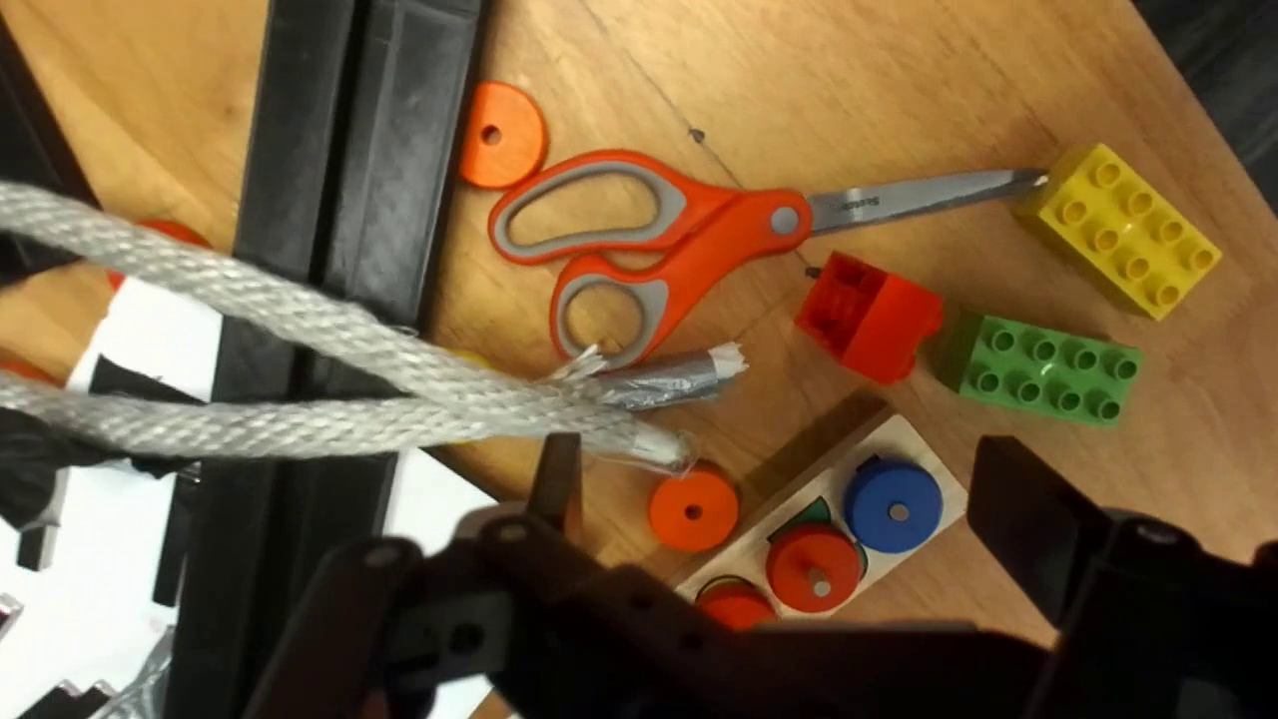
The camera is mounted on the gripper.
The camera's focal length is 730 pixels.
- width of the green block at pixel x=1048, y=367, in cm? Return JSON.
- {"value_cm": 3.1}
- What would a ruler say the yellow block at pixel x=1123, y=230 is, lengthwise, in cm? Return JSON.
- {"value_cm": 6.4}
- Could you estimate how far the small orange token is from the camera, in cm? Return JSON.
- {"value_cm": 29.5}
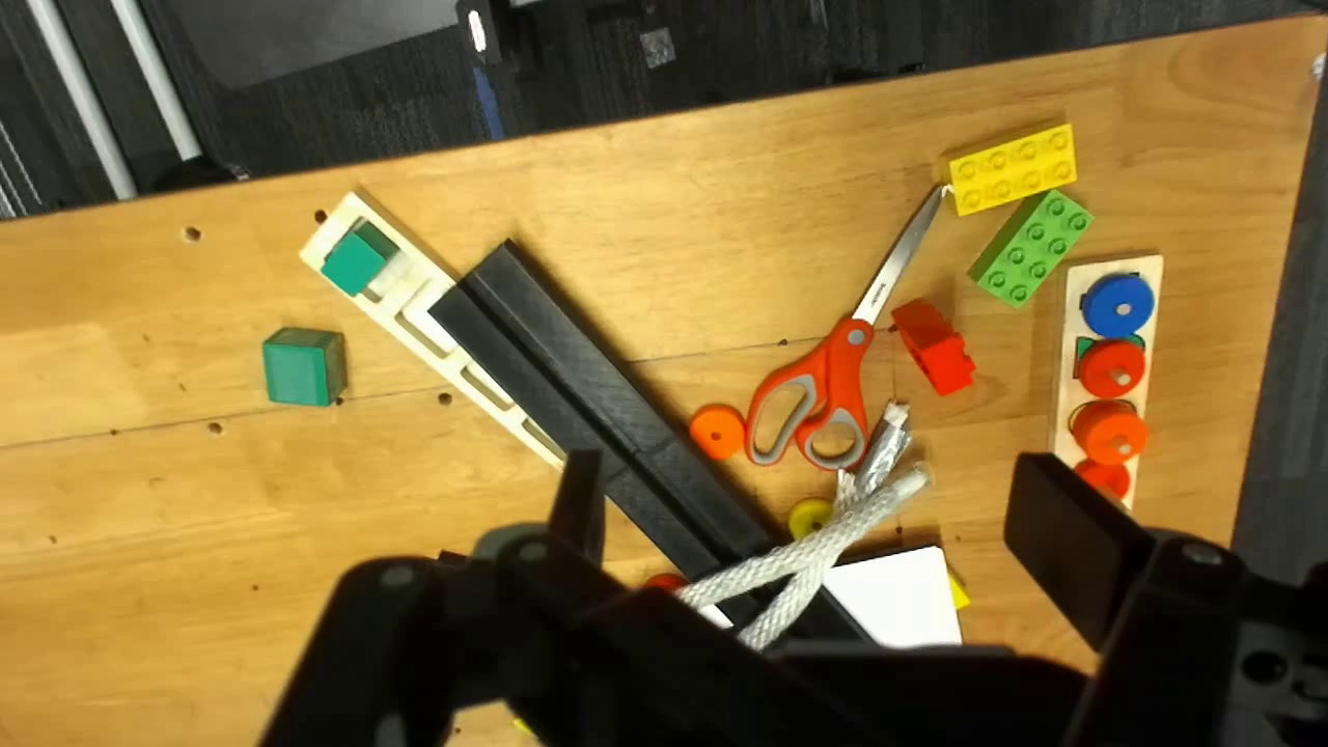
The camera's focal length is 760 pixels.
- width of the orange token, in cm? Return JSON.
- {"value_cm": 4.0}
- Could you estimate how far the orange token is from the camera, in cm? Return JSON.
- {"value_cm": 49.2}
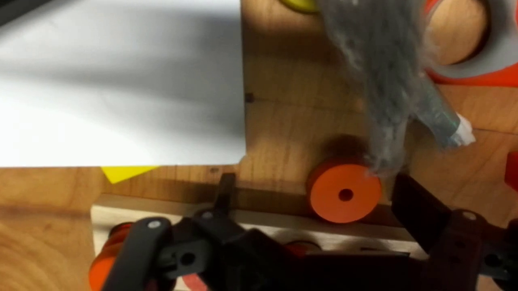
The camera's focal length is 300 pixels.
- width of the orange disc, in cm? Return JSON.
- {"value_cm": 3.6}
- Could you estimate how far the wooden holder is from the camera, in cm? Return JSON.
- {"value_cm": 15.4}
